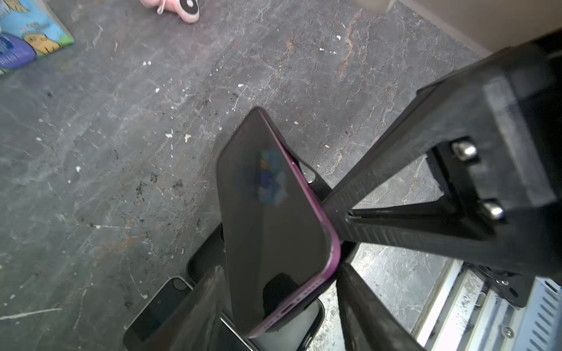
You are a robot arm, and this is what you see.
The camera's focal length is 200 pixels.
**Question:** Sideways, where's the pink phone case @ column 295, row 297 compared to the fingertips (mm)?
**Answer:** Right by 7 millimeters

